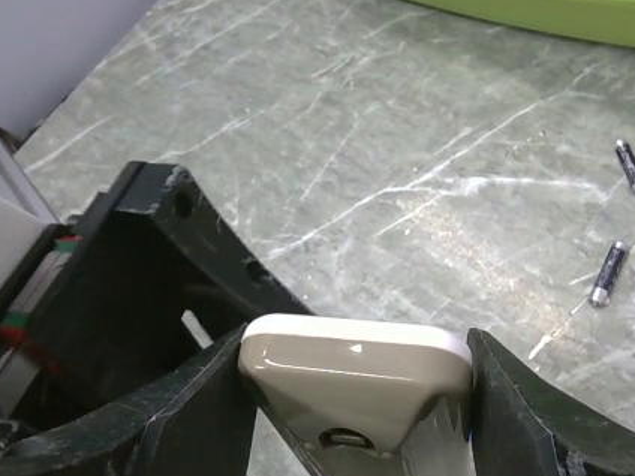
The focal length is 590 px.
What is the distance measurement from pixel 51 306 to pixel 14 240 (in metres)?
0.02

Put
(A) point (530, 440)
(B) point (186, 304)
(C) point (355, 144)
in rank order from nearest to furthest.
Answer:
(A) point (530, 440) → (B) point (186, 304) → (C) point (355, 144)

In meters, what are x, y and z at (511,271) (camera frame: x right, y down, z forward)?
(0.131, 0.023, 0.386)

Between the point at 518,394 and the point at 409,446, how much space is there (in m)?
0.05

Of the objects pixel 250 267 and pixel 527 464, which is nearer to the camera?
pixel 527 464

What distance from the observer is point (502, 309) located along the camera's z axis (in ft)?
1.25

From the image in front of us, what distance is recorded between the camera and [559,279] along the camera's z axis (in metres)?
0.37

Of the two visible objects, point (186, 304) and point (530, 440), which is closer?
point (530, 440)

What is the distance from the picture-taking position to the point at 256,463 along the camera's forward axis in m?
0.41

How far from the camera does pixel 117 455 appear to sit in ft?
0.24

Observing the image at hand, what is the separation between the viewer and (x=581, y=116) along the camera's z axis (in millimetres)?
404

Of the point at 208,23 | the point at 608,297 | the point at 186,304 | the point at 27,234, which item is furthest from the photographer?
the point at 208,23

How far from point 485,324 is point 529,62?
7.98 inches

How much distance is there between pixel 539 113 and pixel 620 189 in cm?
8.2

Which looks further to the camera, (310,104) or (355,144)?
(310,104)

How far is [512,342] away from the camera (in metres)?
0.37

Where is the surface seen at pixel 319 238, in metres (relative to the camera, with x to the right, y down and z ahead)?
(0.003, 0.001, 0.455)

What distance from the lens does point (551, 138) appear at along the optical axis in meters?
0.41

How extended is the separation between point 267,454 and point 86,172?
0.33 meters

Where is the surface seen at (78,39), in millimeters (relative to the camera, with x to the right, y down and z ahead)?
(-243, -202, 641)

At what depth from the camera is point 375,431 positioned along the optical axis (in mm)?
132

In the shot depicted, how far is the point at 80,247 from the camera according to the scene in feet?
0.53

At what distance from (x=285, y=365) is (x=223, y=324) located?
0.08 metres
